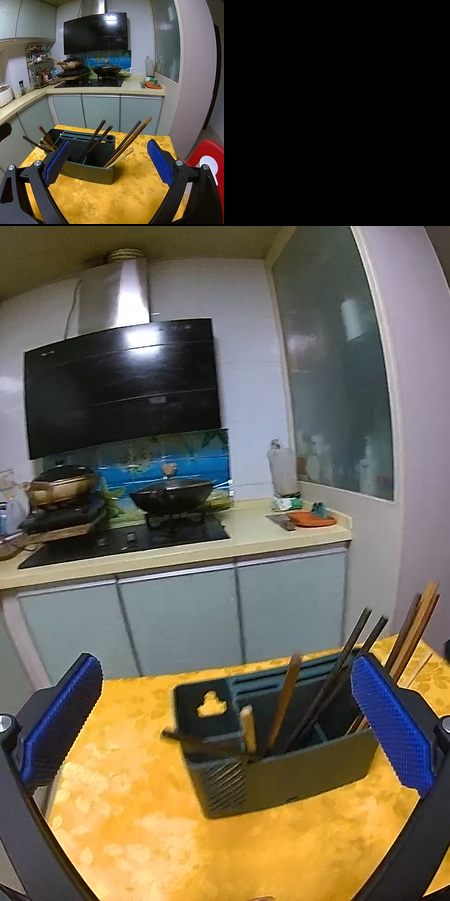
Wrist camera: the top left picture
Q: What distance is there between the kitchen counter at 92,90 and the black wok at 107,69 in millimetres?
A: 253
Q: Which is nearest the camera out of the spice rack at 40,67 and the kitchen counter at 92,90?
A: kitchen counter
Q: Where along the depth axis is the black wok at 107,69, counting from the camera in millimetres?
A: 961
